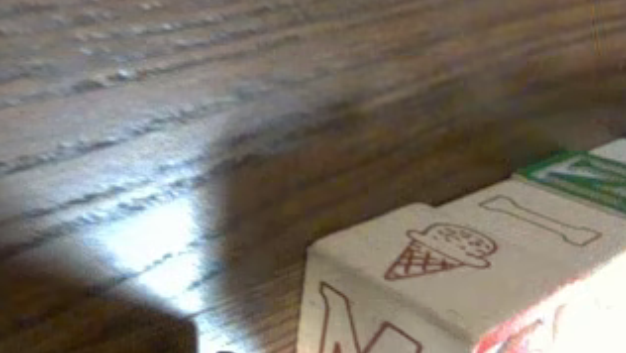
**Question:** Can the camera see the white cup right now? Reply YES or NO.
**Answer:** NO

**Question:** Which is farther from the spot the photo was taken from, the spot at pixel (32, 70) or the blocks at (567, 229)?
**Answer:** the blocks at (567, 229)

